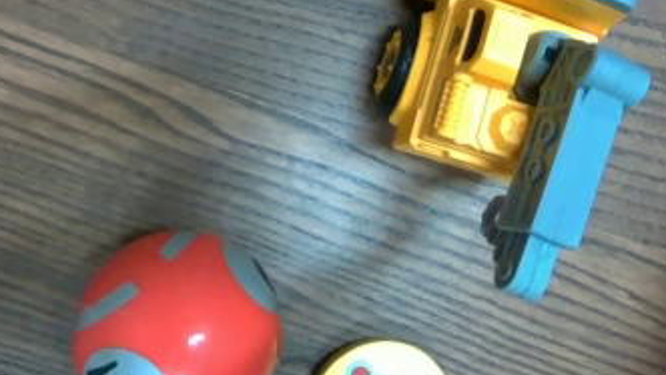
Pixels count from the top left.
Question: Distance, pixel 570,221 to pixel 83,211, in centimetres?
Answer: about 15.0 cm

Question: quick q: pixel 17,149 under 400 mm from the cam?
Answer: yes

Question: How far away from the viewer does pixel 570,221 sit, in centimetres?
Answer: about 15.4 cm

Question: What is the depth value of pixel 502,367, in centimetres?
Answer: about 23.4 cm

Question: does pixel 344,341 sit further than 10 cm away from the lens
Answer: yes

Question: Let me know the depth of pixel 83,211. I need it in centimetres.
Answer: about 21.4 cm

